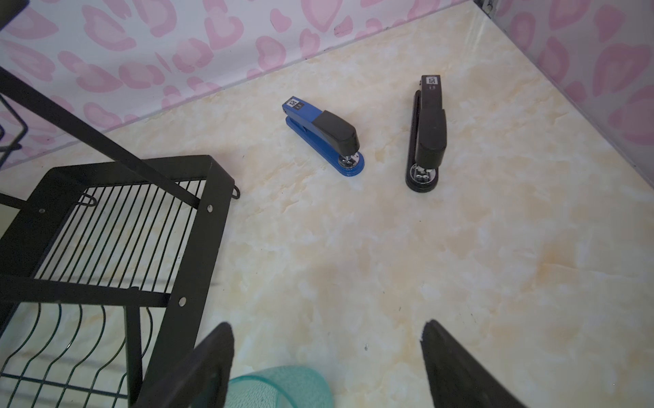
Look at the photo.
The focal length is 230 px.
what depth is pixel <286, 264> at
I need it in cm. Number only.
28
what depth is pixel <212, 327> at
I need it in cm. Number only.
26
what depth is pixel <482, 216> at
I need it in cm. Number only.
25
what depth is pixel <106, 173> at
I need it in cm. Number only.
34
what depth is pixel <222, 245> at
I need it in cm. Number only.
30
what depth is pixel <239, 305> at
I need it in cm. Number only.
27
